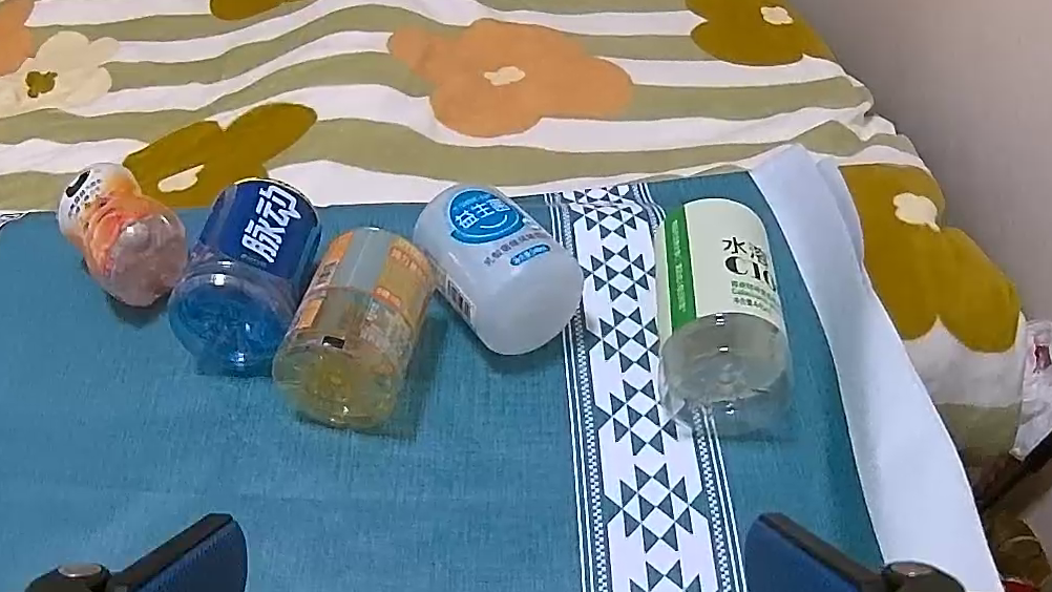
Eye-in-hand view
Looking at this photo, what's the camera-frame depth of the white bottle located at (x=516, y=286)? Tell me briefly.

Roughly 36.5 cm.

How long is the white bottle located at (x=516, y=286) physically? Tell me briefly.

Around 9.1 cm, longest side.

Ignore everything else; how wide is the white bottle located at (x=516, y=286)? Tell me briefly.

Probably around 5.7 cm.

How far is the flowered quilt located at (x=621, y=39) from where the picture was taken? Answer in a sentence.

I'd say 92.7 cm.

